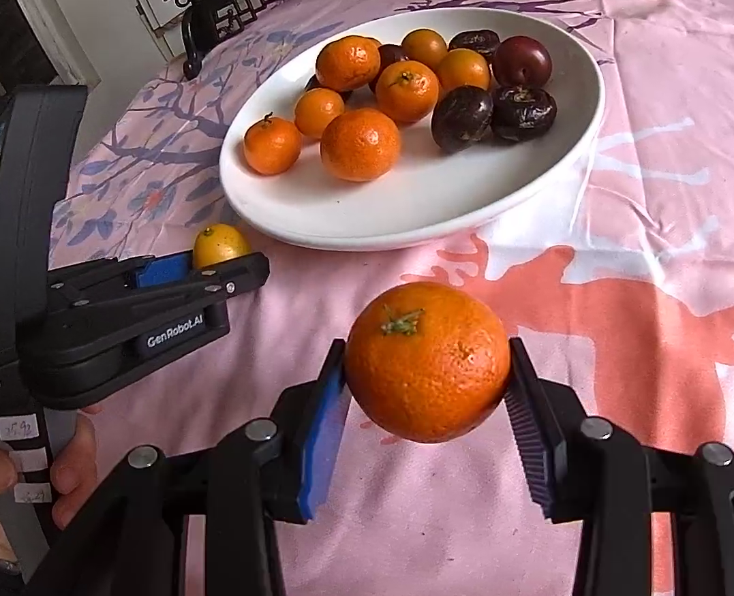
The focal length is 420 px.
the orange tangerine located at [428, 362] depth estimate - 3.8 inches
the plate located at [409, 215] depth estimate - 8.6 inches
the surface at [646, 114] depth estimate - 8.0 inches
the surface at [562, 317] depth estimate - 6.6 inches
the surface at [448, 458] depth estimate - 6.1 inches
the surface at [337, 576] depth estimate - 5.6 inches
